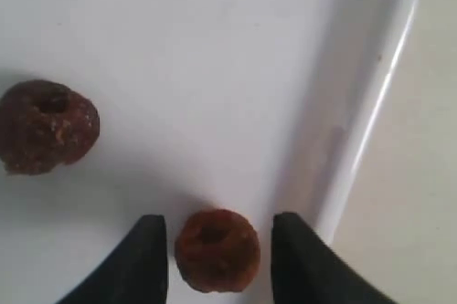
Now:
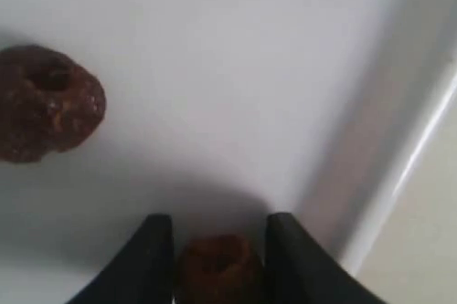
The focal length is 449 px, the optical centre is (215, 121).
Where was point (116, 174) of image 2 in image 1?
[114, 179]
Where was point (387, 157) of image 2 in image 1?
[339, 144]
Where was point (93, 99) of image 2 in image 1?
[88, 117]
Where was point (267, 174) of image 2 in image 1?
[240, 168]
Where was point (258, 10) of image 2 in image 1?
[215, 34]
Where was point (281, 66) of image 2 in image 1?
[240, 77]
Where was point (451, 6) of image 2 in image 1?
[373, 15]
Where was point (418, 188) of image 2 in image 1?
[370, 169]
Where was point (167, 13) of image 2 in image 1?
[142, 43]
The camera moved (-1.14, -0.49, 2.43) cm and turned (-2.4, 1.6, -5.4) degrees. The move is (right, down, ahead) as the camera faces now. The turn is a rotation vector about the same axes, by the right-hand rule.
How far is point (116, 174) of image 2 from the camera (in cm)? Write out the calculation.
Match in image 1: (114, 179)
Lens distortion: small
Corrected for the turn = (114, 179) rotated by (2.4, -1.6, 5.4) degrees = (97, 150)
Disparity in y = 150 - 174 = -24 px
Pixels from centre = 150 - 121 = 29 px
Depth = (focal length · move down - pixels from centre · move ahead) / disparity = (449 · (-0.49) - 29 · 2.43) / (-24) = (-220.01 - 70.47) / (-24) = -290.48 / (-24) = 12.1 cm
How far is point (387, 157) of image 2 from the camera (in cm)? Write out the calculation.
Match in image 1: (339, 144)
Lens distortion: small
Corrected for the turn = (339, 144) rotated by (2.4, -1.6, 5.4) degrees = (324, 136)
Disparity in x = 324 - 387 = -63 px
Pixels from centre = 324 - 215 = 109 px
Depth = (focal length · move right - pixels from centre · move ahead) / disparity = (449 · (-1.14) - 109 · 2.43) / (-63) = (-511.86 - 264.87) / (-63) = -776.73 / (-63) = 12.3 cm
